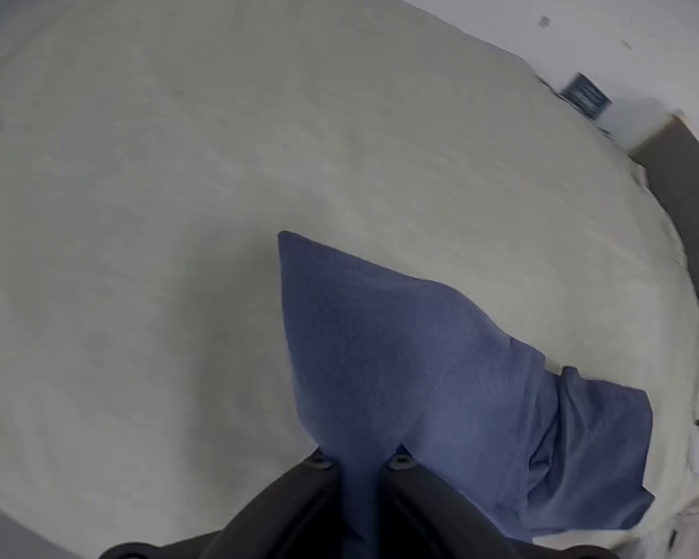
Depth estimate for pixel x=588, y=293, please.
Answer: 325 mm or so.
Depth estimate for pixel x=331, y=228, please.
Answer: 235 mm or so.
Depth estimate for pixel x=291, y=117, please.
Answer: 271 mm or so.
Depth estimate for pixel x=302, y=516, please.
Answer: 62 mm or so.
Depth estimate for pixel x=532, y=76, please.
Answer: 704 mm or so.
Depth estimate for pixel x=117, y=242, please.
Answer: 179 mm or so.
